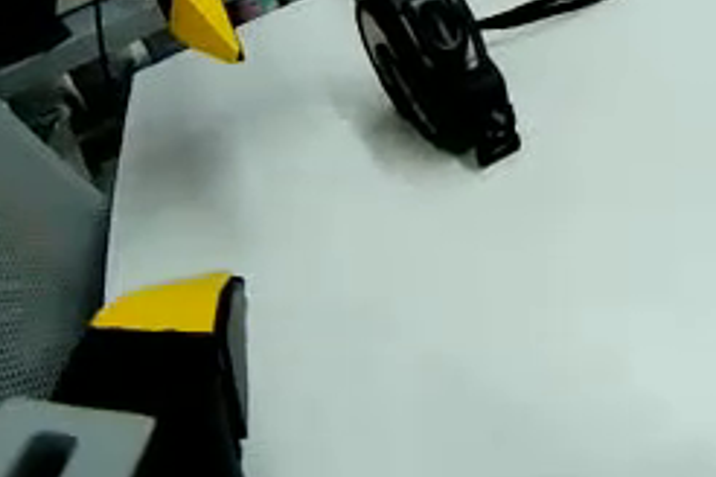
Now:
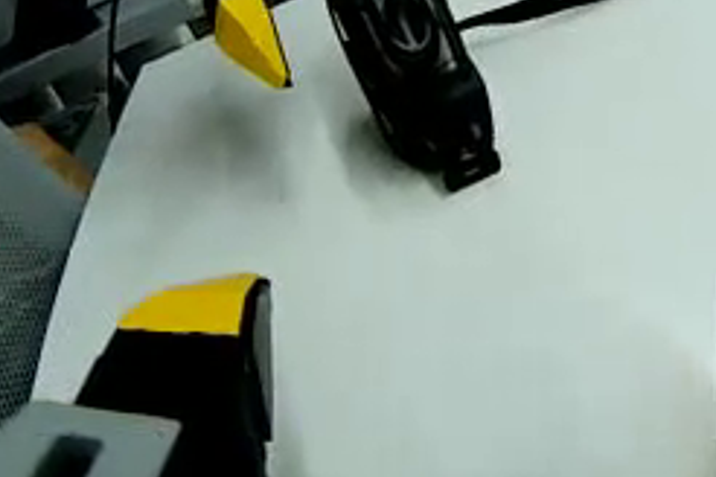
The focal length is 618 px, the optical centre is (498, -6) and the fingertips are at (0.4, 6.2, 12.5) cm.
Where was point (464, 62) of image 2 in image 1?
[484, 60]
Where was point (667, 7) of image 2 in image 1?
[639, 17]
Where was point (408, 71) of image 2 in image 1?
[441, 66]
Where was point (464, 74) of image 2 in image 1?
[485, 70]
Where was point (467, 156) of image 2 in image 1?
[494, 136]
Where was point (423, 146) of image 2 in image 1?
[453, 132]
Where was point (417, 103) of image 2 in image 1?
[446, 94]
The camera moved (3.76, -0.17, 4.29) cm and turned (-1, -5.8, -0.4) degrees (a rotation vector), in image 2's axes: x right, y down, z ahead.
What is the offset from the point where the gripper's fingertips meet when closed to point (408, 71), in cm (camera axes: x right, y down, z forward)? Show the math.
Same point in image 1: (441, 66)
Lens distortion: small
With the camera's turn undone = (441, 66) rotated by (1, 5.8, 0.4) degrees = (503, 55)
Shift in x = 503 - 408 = 95 px
Pixels from centre = 503 - 498 = 5 px
Depth = (focal length · move right - pixels from centre · move ahead) / shift = (618 · 3.76 - 5 · 4.29) / 95 = (2323.68 - 21.45) / 95 = 2302.23 / 95 = 24.2 cm
Right of the camera = (x - centre x) · depth / focal length = (408 - 498) · 24.2 / 618 = -3.5 cm
Down from the camera = (y - centre y) · depth / focal length = (71 - (-6)) · 24.2 / 618 = 3.0 cm
Offset = (right, down, depth) - fingertips = (-3.5, 3.0, 24.2) - (0.4, 6.2, 12.5) = (-3.9, -3.2, 11.7) cm
Between the fingers? no
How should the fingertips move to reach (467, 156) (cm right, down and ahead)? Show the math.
Same point in image 1: (494, 136)
Lens distortion: small
With the camera's turn undone = (494, 136) rotated by (1, 5.8, 0.4) degrees = (556, 125)
Shift in x = 556 - 467 = 89 px
Pixels from centre = 556 - 498 = 58 px
Depth = (focal length · move right - pixels from centre · move ahead) / shift = (618 · 3.76 - 58 · 4.29) / 89 = (2323.68 - 248.82) / 89 = 2074.86 / 89 = 23.3 cm
Right of the camera ≈ -1.2 cm
Down from the camera ≈ 6.3 cm
Offset = (right, down, depth) - fingertips = (-1.2, 6.3, 23.3) - (0.4, 6.2, 12.5) = (-1.6, 0.1, 10.8) cm
Between the fingers? no
